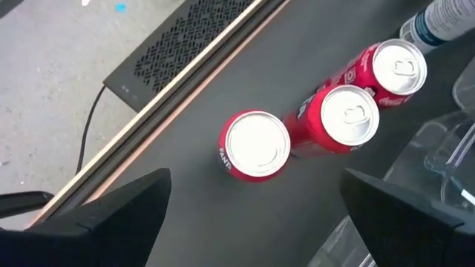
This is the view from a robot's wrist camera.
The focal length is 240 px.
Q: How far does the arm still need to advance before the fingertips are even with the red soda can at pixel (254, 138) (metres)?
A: 0.087
